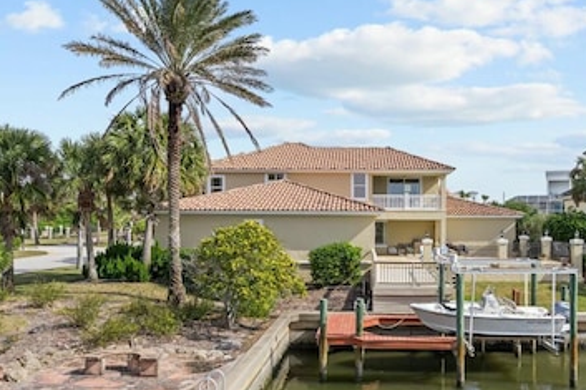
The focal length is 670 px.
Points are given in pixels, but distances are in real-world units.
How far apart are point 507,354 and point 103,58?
1595 centimetres

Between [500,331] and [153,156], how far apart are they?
16.7 meters

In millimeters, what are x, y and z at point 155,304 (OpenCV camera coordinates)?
(-4353, 3523, 21684)

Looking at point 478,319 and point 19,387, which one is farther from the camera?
point 478,319

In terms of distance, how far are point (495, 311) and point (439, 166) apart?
1928cm

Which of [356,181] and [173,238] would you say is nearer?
[173,238]

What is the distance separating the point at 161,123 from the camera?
2933cm

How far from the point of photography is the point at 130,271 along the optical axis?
29507 millimetres

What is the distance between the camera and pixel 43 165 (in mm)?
26604

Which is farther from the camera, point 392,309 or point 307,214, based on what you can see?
point 307,214

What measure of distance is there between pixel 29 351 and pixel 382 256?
20.8m

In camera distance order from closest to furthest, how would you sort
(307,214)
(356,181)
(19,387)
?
(19,387) < (307,214) < (356,181)

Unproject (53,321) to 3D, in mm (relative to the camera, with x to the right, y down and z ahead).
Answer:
(-6818, 3666, 19842)

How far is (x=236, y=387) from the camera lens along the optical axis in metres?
13.4

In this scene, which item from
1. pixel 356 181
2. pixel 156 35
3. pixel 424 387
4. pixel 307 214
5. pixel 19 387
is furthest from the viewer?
pixel 356 181

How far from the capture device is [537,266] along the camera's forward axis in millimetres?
17990

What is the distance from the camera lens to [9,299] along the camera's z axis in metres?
23.2

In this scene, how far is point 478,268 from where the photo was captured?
18.1 m

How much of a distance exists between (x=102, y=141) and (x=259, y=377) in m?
15.8

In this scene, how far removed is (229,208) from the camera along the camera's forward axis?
102ft

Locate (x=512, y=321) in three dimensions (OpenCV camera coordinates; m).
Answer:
(6.12, 3.52, 17.91)

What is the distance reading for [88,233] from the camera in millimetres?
31328

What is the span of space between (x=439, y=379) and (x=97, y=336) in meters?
9.24
